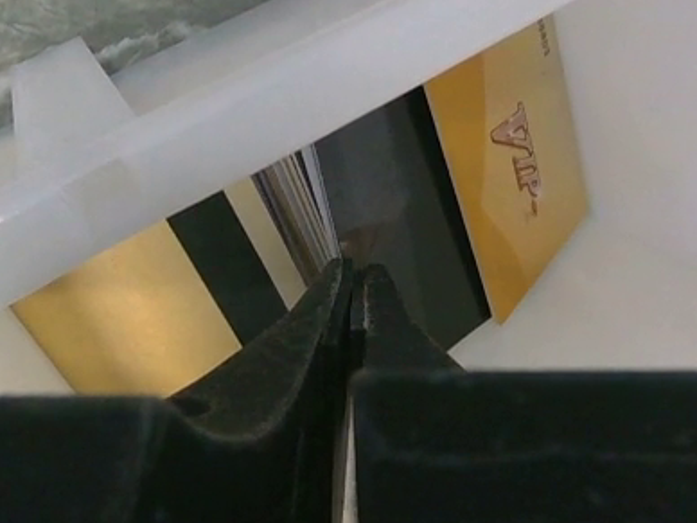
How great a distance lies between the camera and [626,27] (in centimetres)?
15.1

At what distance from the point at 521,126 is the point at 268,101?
0.367 ft

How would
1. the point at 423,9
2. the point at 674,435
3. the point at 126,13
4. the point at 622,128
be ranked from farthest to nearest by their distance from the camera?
the point at 622,128, the point at 126,13, the point at 423,9, the point at 674,435

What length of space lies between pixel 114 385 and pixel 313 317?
0.060m

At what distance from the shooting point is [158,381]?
15.4cm

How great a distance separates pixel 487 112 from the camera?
0.539 ft

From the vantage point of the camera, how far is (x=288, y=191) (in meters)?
0.149

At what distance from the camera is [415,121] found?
0.517ft

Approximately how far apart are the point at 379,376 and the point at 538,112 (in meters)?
0.156

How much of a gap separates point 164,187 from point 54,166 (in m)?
0.011

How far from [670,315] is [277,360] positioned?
0.117 meters

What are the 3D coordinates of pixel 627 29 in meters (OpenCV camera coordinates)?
(0.063, -0.052, 0.151)

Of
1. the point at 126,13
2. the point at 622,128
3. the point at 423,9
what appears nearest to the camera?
the point at 423,9

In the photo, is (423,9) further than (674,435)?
Yes

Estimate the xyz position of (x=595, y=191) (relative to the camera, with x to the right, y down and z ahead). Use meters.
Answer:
(0.069, -0.020, 0.194)

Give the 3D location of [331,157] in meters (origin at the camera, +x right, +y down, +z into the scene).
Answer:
(-0.004, -0.023, 0.151)

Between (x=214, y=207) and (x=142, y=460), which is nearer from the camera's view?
(x=142, y=460)

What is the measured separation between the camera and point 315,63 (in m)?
0.078

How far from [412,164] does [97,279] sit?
7.1 cm

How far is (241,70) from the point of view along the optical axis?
7.9 centimetres

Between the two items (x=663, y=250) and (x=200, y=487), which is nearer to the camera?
(x=200, y=487)

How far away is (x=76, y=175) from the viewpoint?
0.239 feet

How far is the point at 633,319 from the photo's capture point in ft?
0.575
